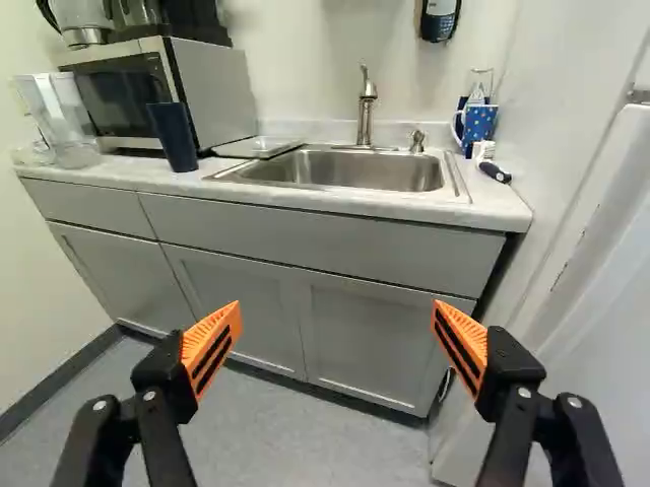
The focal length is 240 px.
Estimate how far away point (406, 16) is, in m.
0.764
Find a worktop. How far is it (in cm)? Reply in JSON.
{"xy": [436, 211], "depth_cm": 44.7}
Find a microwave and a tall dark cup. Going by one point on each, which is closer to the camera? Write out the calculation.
Microwave: at (219, 90), depth ~ 81.4 cm
Tall dark cup: at (175, 136), depth ~ 61.3 cm
Depths: 61.3 < 81.4
Answer: tall dark cup
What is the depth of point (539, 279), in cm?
35.9
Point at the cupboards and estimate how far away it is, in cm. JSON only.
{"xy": [366, 335], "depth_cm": 69.9}
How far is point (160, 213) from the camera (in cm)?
66.9
